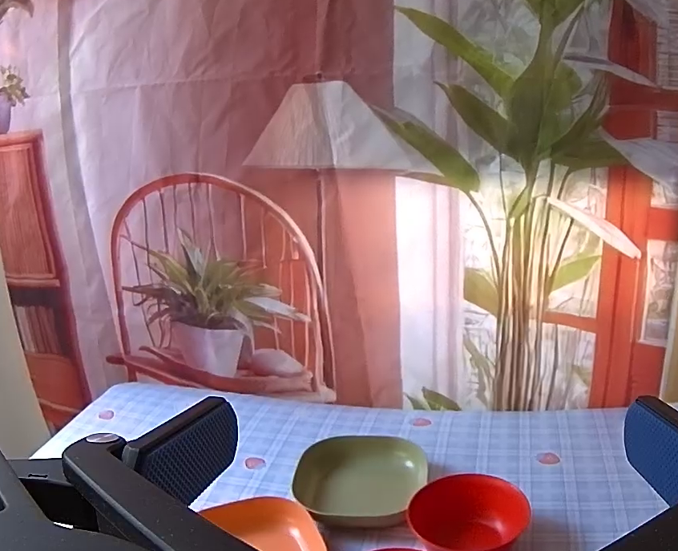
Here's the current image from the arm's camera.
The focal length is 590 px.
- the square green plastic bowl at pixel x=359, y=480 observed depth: 0.657 m
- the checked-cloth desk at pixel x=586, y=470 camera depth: 0.623 m
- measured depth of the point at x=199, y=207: 0.909 m
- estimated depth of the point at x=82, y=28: 0.887 m
